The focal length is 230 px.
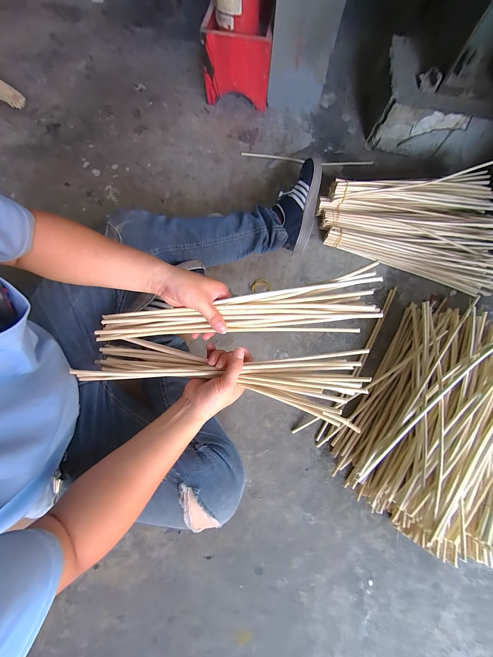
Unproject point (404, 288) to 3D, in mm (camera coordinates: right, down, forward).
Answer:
(445, -112, 652)

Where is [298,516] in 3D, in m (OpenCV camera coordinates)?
(0.110, 0.396, 0.485)

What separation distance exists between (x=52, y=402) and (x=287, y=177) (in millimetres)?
835

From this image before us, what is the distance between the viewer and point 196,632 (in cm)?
42.4

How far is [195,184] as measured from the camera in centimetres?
73.6

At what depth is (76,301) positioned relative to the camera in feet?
1.389

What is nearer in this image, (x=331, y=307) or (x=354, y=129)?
(x=331, y=307)

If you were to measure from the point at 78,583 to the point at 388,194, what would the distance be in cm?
112.2

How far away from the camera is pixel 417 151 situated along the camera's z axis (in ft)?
2.519

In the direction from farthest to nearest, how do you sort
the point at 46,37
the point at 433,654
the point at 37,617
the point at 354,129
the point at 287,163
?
the point at 46,37 → the point at 354,129 → the point at 287,163 → the point at 433,654 → the point at 37,617

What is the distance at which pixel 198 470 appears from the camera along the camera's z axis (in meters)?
0.374

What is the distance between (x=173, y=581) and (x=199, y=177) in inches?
40.50

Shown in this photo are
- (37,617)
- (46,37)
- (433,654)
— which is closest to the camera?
(37,617)

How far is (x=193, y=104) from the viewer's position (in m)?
0.818

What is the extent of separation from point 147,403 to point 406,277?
2.433 feet

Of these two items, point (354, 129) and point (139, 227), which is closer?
point (139, 227)

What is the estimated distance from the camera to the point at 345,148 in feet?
2.693

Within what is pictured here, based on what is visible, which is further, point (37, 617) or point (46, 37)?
point (46, 37)

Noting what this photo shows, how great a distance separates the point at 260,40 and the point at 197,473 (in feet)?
3.626

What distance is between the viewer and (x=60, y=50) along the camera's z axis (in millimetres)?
929

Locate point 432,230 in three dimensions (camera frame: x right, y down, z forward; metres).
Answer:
(0.514, -0.270, 0.637)

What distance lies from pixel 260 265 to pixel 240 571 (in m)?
0.695

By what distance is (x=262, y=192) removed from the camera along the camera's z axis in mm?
737
